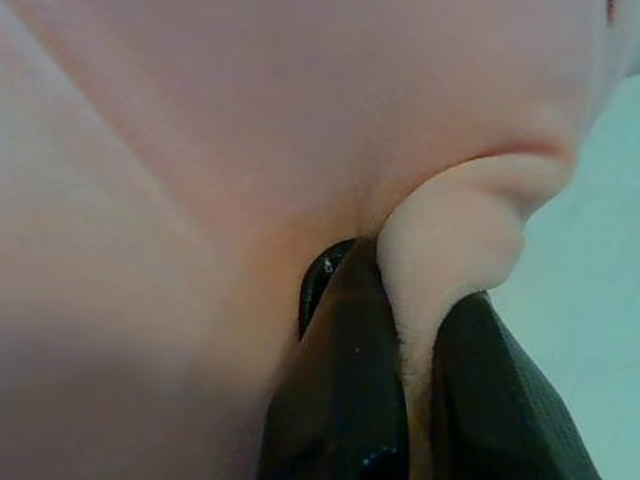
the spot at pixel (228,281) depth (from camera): 9 cm
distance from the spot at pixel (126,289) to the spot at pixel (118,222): 1 cm
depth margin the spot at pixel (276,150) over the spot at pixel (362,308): 2 cm
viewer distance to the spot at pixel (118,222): 8 cm
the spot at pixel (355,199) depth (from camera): 9 cm
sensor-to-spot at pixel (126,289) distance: 8 cm
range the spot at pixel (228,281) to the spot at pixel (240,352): 1 cm
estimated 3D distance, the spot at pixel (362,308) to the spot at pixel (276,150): 3 cm
